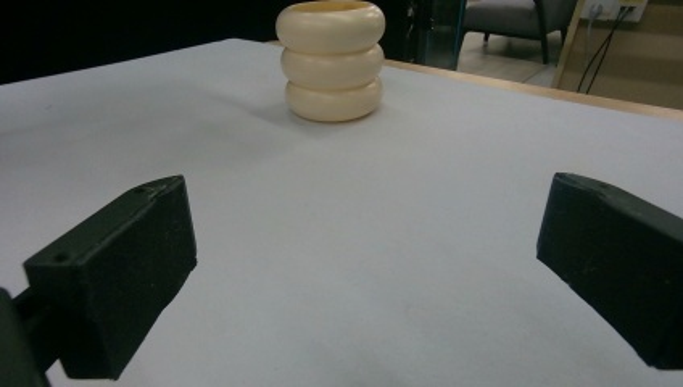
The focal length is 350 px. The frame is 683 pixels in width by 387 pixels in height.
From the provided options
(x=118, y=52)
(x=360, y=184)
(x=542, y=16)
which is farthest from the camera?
(x=542, y=16)

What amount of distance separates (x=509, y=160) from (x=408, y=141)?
0.085 metres

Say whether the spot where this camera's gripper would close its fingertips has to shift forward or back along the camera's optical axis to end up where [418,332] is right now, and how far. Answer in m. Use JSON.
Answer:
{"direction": "forward", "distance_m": 0.044}

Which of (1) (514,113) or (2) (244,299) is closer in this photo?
(2) (244,299)

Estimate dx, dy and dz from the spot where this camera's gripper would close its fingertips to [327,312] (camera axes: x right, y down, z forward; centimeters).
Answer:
(-1.5, 5.1, 5.6)

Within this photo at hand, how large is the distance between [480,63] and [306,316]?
3.354 m

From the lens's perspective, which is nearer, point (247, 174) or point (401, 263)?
point (401, 263)

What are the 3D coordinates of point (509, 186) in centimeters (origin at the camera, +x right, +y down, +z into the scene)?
(12.0, -0.5, 24.8)

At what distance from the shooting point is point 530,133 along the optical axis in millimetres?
317

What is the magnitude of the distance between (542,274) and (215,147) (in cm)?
27.1

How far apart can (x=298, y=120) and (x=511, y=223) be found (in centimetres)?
22.8

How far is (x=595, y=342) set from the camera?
149 millimetres

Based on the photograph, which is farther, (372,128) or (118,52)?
(118,52)

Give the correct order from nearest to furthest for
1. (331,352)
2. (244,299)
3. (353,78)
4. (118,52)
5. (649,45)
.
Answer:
(331,352) < (244,299) < (353,78) < (118,52) < (649,45)

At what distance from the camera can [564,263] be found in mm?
84

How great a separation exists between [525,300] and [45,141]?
1.397 ft

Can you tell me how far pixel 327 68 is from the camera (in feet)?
1.040

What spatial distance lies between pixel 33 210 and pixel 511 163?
1.163 feet

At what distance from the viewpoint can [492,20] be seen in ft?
9.831

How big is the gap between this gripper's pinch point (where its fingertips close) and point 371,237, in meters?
0.100

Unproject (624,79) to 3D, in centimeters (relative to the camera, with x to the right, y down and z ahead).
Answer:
(99.0, -39.6, 121.5)

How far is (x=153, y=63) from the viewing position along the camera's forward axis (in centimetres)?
57.2

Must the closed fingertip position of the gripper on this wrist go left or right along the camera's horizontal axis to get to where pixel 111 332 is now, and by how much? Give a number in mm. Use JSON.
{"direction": "left", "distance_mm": 48}

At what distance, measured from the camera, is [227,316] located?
0.168 metres

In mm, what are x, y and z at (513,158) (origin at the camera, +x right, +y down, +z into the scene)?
(138, -28, 281)

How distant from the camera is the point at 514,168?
26.8 cm

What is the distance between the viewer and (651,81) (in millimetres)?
1167
